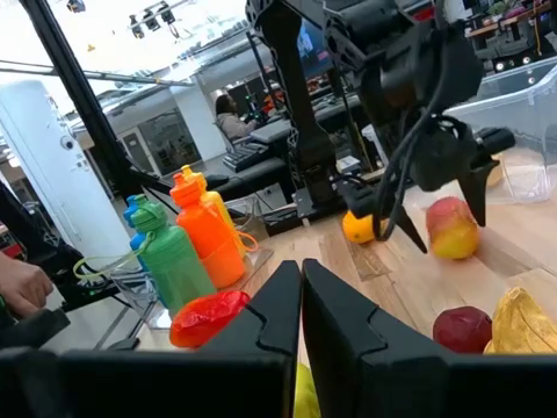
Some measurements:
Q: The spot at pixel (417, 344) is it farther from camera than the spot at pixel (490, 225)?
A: no
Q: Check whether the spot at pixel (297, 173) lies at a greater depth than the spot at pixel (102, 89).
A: no
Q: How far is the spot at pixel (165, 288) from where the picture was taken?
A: approximately 20.7 inches
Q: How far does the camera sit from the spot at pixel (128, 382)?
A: approximately 1.4 inches
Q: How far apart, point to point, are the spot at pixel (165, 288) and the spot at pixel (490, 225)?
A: approximately 17.5 inches
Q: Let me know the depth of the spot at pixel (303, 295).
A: approximately 3.6 inches
